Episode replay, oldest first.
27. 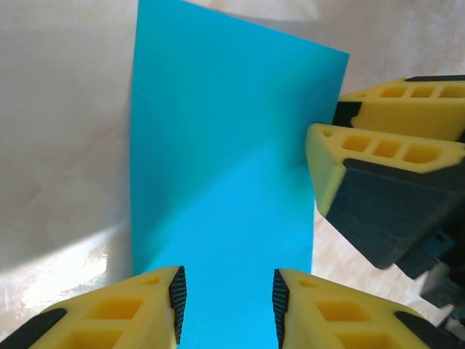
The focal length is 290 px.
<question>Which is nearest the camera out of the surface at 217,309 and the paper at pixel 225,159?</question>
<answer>The paper at pixel 225,159.</answer>
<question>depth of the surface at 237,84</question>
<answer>12.2 centimetres.</answer>
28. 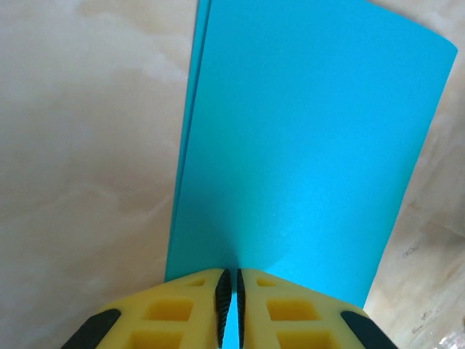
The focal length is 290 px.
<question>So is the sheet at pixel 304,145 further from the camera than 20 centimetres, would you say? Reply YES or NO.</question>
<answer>NO.</answer>
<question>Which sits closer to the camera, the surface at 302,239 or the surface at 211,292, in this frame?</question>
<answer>The surface at 211,292.</answer>
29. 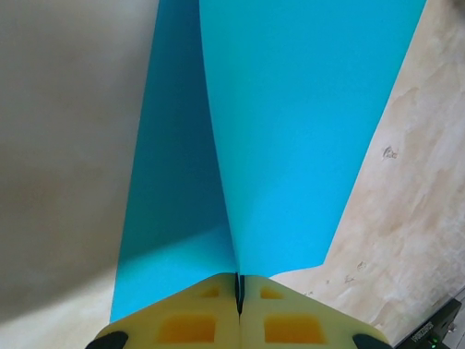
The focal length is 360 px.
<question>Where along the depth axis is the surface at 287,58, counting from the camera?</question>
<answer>10.2 centimetres.</answer>
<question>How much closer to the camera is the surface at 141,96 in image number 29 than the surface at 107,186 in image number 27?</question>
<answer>2.6 centimetres.</answer>
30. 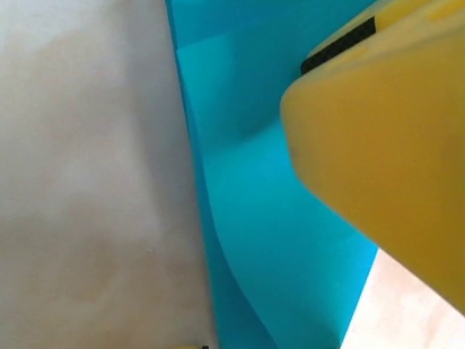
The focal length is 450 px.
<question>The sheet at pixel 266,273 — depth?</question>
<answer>9.2 centimetres.</answer>
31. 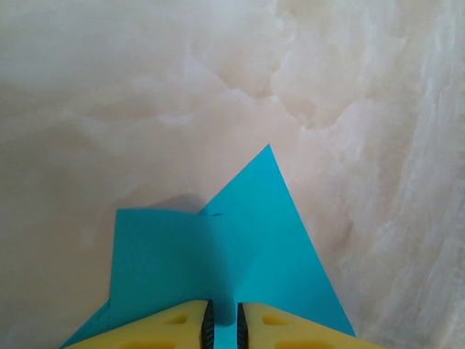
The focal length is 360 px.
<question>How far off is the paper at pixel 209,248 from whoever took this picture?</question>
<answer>9.1 centimetres.</answer>
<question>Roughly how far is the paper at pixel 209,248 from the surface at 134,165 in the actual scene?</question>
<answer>3.0 centimetres.</answer>
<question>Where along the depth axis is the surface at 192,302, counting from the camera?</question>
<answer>8.6 centimetres.</answer>
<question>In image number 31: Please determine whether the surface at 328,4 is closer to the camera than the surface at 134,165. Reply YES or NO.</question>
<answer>NO.</answer>
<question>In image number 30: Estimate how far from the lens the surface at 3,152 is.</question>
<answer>7.3 centimetres.</answer>
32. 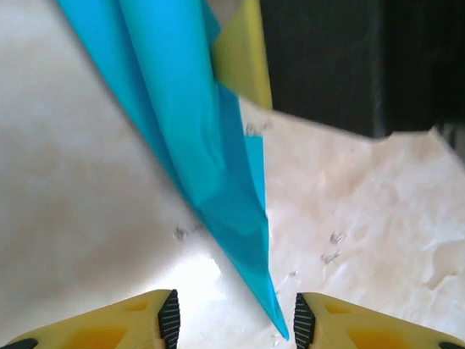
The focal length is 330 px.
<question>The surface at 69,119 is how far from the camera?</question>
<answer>11.4 centimetres.</answer>
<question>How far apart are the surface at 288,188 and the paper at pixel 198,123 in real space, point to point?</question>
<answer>5.8 centimetres.</answer>
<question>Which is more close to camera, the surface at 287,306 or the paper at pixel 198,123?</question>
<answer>The paper at pixel 198,123.</answer>
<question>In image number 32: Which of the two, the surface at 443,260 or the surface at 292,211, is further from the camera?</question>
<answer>The surface at 443,260.</answer>
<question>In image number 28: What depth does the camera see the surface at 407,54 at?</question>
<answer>9.7 centimetres.</answer>
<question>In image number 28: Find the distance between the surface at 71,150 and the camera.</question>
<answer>6.1 centimetres.</answer>
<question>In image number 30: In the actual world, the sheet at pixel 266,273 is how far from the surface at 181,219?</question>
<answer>2.1 centimetres.</answer>
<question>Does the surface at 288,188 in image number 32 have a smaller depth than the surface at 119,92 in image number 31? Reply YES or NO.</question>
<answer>NO.</answer>
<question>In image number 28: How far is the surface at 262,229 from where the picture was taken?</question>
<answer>9.2 centimetres.</answer>
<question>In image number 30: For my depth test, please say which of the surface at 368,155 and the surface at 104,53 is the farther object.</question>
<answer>The surface at 104,53.</answer>
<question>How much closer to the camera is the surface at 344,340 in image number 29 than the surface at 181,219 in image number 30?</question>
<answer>2.5 centimetres.</answer>
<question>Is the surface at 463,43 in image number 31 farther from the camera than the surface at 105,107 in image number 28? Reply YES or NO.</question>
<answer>YES.</answer>
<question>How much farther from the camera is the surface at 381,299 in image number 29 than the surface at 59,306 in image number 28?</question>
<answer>18.6 centimetres.</answer>
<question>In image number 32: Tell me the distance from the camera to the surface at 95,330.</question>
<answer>7.0 centimetres.</answer>
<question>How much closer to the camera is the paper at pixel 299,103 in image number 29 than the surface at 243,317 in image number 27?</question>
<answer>4.9 centimetres.</answer>
